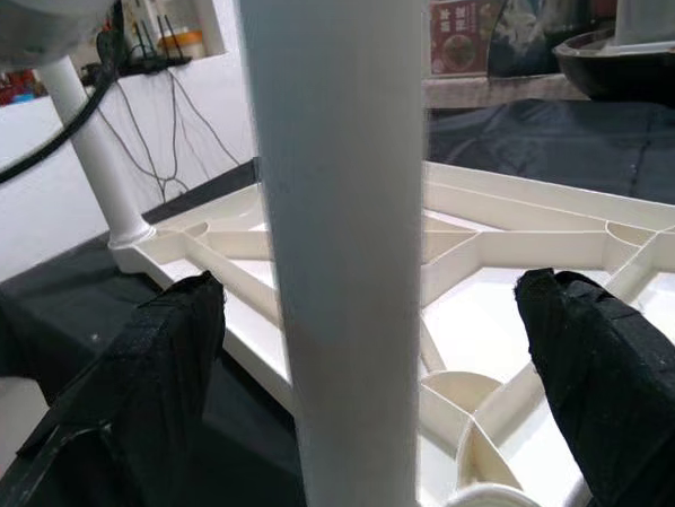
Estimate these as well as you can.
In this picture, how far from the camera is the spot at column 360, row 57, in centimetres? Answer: 7.9 centimetres
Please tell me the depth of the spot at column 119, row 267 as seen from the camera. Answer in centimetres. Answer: 51.5 centimetres
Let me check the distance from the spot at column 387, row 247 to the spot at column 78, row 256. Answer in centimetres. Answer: 60.2 centimetres
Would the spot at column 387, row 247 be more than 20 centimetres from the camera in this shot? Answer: No
